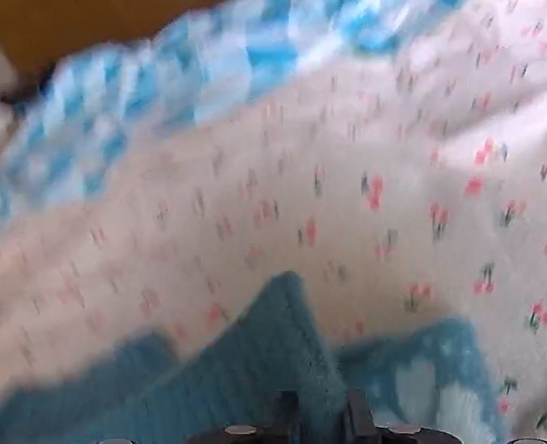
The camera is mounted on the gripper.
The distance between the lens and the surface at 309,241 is 315 millimetres.
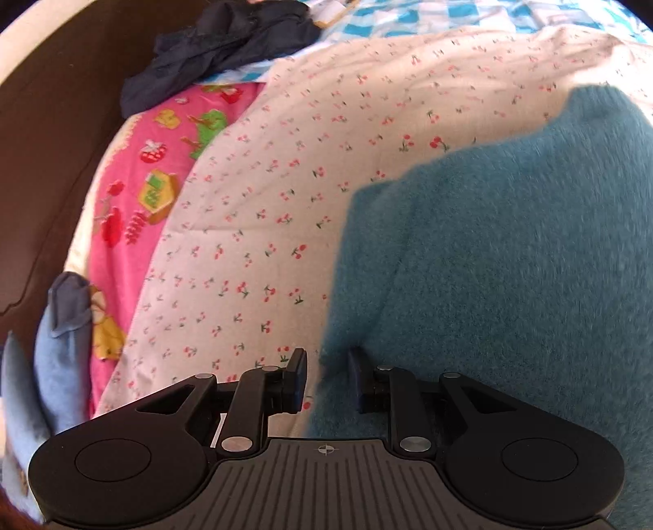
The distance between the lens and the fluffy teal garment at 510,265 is 110 millimetres.
